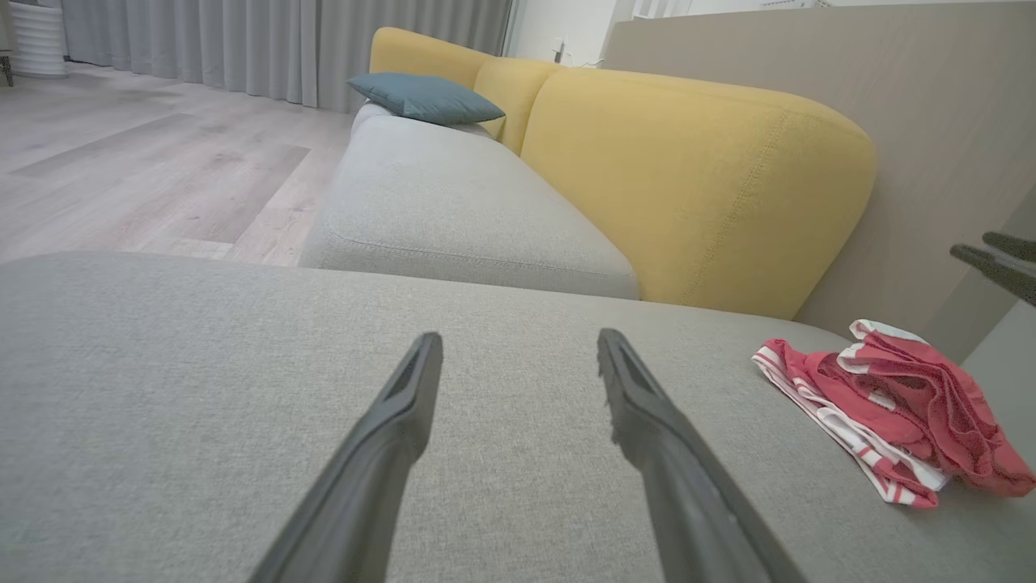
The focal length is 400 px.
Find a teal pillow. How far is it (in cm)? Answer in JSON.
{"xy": [422, 98], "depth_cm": 150.5}
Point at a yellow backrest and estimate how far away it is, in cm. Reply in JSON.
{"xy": [714, 172], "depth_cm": 64.4}
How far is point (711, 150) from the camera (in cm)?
65.5
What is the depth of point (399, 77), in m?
1.652
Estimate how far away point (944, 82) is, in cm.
59.5
